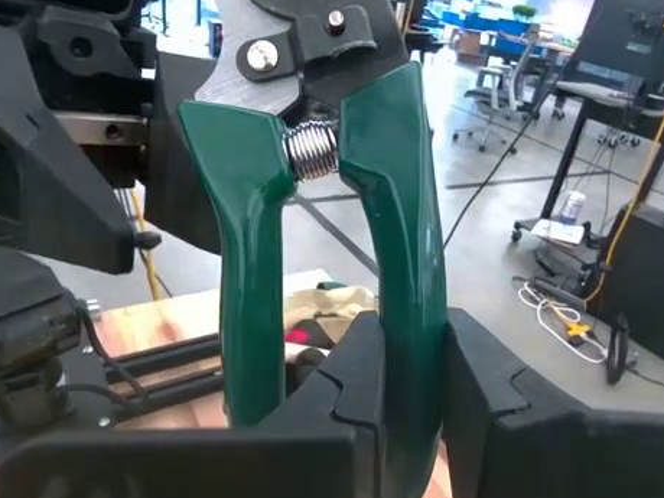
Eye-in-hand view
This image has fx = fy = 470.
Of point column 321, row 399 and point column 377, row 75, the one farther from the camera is point column 377, row 75.
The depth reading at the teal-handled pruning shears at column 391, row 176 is 9.2 cm.
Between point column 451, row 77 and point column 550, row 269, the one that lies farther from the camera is point column 451, row 77.
